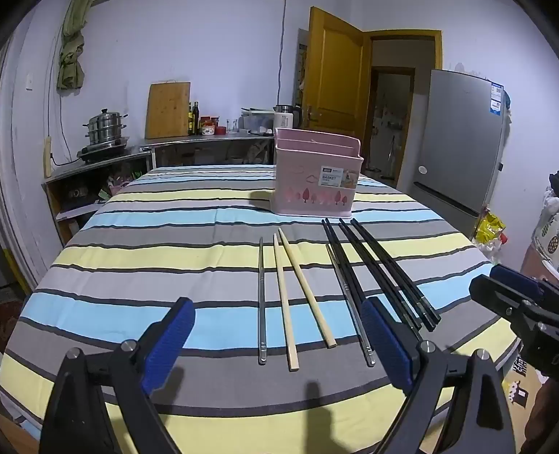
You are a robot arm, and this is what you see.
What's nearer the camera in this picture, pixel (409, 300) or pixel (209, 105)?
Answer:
Pixel (409, 300).
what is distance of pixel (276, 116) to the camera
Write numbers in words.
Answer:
One hundred forty-six centimetres.
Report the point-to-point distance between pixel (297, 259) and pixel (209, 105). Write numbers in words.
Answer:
One hundred sixty-nine centimetres.
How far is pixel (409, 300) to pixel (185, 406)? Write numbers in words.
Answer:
Twenty-four centimetres.
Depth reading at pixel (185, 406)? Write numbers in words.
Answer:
Ten centimetres.
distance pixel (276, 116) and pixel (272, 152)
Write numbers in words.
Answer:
Forty-seven centimetres.
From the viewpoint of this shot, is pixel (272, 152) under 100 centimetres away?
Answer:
No.
